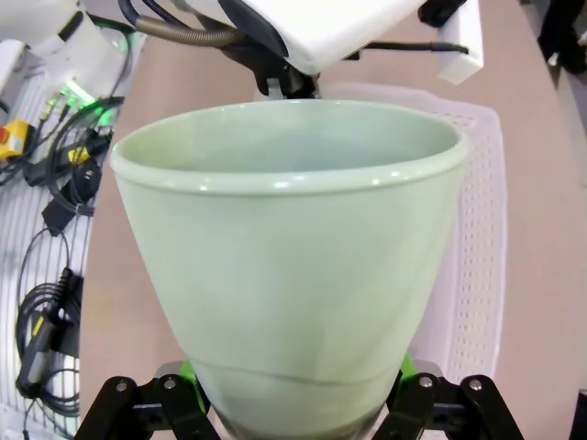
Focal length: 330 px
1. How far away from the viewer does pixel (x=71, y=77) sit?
~0.448 m.
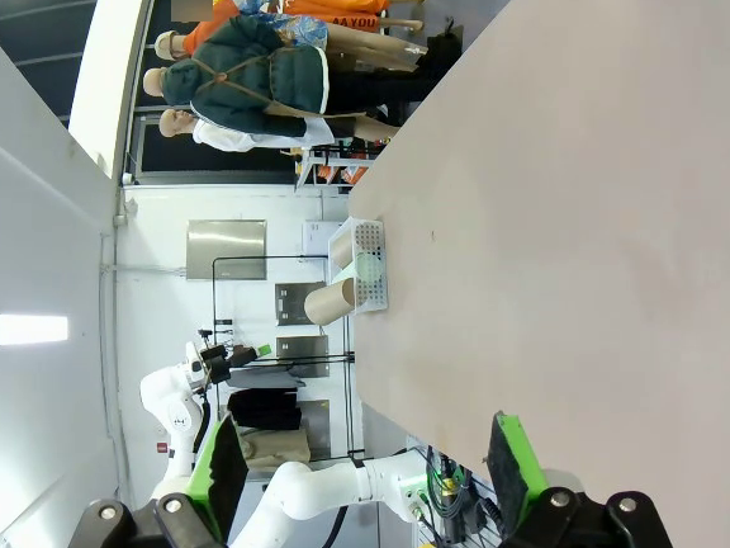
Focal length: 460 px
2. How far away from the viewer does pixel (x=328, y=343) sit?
~4.493 m.
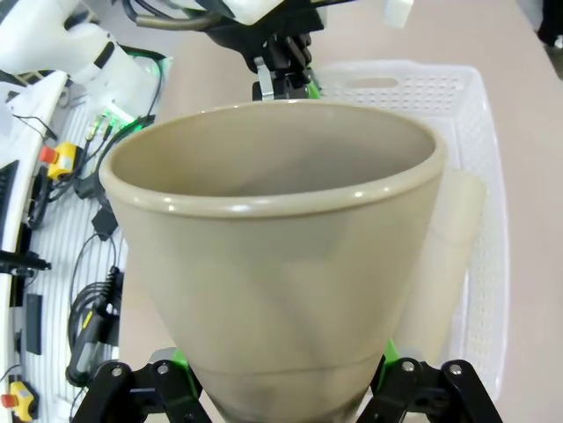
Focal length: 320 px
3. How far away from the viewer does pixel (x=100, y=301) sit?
~0.496 m.
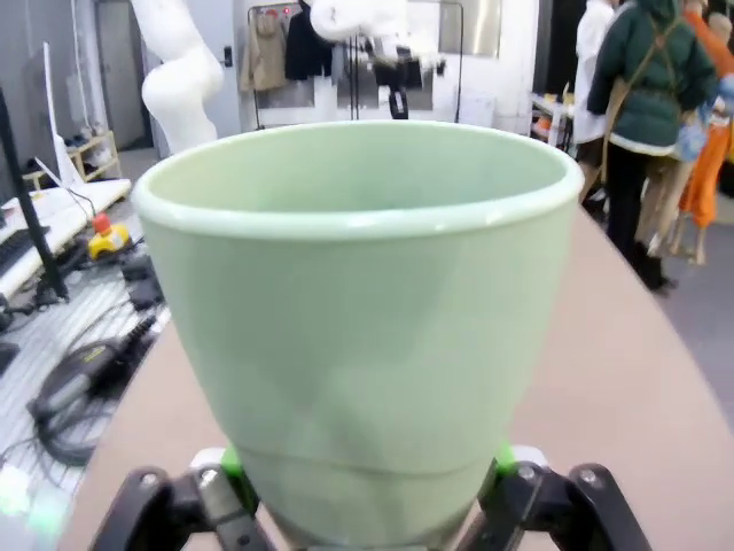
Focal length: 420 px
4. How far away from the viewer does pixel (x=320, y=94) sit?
~3.834 m.
